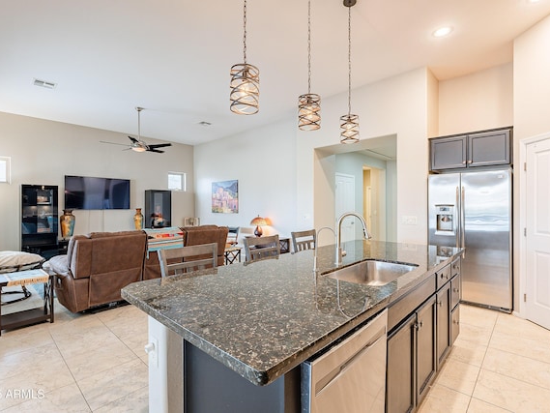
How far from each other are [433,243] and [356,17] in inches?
118

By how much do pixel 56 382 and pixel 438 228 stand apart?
4406mm

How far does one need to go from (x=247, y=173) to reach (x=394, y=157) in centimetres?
423

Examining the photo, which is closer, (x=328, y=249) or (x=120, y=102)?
(x=328, y=249)

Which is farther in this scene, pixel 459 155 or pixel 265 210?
pixel 265 210

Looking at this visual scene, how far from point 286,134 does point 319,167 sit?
4.41 ft

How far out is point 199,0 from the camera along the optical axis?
2775 millimetres

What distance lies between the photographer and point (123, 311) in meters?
3.74

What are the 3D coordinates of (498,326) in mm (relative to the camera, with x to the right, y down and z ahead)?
(2493, 1335, 3099)

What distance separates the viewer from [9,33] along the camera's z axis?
3.29 meters

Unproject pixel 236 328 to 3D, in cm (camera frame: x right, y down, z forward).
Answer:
(-14, 44, 103)

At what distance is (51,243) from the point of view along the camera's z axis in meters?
6.13

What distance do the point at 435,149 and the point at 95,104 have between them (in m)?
5.96

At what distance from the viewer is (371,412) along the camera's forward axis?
1.23 meters

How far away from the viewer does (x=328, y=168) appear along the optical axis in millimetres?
5678

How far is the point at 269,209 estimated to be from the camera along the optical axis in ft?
22.0

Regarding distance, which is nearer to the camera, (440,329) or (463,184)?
(440,329)

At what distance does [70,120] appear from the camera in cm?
648

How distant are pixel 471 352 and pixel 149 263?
3.88 m

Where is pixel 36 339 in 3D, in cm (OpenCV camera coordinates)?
(-241, 135, 297)

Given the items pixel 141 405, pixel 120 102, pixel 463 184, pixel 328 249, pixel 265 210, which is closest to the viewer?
pixel 141 405

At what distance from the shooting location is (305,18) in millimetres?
3015

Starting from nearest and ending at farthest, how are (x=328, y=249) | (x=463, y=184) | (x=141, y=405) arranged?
(x=141, y=405)
(x=328, y=249)
(x=463, y=184)
